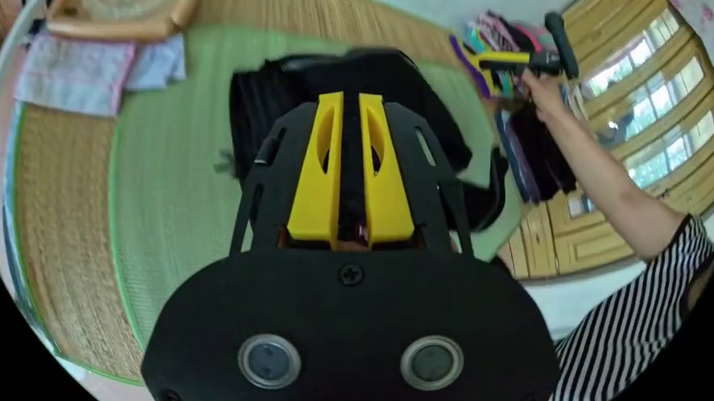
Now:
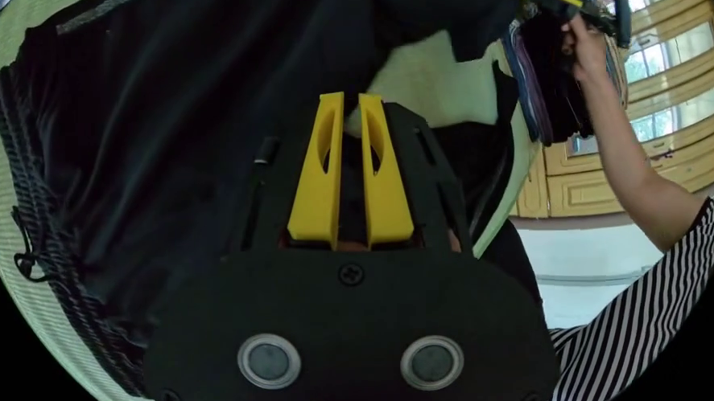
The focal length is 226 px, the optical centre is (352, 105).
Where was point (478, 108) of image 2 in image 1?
[474, 177]
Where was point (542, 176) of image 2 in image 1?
[550, 238]
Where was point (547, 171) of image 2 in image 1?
[553, 233]
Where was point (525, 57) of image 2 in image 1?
[514, 139]
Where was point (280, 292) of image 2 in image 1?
on the gripper
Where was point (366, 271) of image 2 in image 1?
on the gripper
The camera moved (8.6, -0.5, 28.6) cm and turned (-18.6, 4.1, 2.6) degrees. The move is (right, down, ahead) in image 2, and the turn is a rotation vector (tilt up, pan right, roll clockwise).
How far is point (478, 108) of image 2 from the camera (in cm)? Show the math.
Same point in image 1: (474, 177)
Lens distortion: too large to triangulate
Depth ≈ 44.9 cm
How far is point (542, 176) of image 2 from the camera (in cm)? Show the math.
Same point in image 1: (550, 238)
Lens distortion: too large to triangulate
Depth ≈ 130.3 cm
